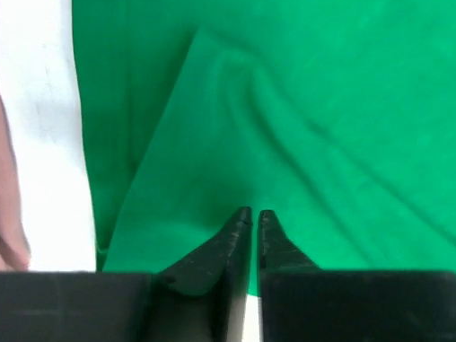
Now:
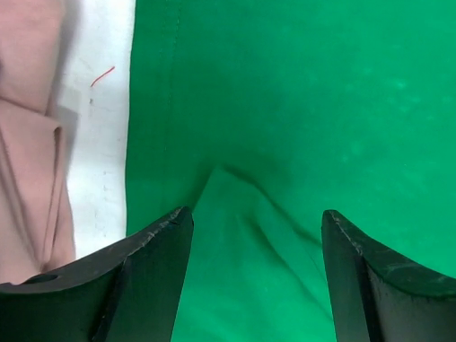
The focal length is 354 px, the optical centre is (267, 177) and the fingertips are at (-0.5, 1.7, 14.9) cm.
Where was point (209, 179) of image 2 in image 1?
[191, 47]
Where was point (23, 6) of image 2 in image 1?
out of view
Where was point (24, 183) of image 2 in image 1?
out of view
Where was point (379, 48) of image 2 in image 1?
out of view
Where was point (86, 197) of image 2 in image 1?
[22, 85]
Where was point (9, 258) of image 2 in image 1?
out of view
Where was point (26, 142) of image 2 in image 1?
out of view
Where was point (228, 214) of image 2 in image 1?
[220, 93]
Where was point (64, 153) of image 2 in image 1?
out of view
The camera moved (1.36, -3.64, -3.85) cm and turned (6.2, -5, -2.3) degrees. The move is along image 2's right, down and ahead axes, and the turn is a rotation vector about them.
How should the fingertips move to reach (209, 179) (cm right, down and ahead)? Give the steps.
Match in image 1: (191, 47)
Lens distortion: small
Corrected for the turn = (191, 47) rotated by (-6.2, 5, 2.3) degrees = (229, 88)
Disparity in y = 88 - 179 = -91 px
Pixels from centre = 88 - 177 = -89 px
Depth = (focal length * move down - pixels from centre * move ahead) / disparity = (354 * (-3.64) - (-89) * (-3.85)) / (-91) = (-1288.56 - 342.65) / (-91) = -1631.21 / (-91) = 17.9 cm
Right of the camera = (x - centre x) * depth / focal length = (209 - 267) * 17.9 / 354 = -2.9 cm
Down from the camera = (y - centre y) * depth / focal length = (179 - 177) * 17.9 / 354 = 0.1 cm
Offset = (right, down, depth) - fingertips = (-2.9, 0.1, 17.9) - (-0.5, 1.7, 14.9) = (-2.4, -1.6, 3.0) cm
Between the fingers? no
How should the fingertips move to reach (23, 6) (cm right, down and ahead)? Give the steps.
Match in image 1: out of view, so can't triangulate
Depth ≈ 13.0 cm
Right of the camera ≈ -9.1 cm
Down from the camera ≈ -6.4 cm
Offset = (right, down, depth) - fingertips = (-9.1, -6.4, 13.0) - (-0.5, 1.7, 14.9) = (-8.6, -8.1, -1.9) cm
Between the fingers? no
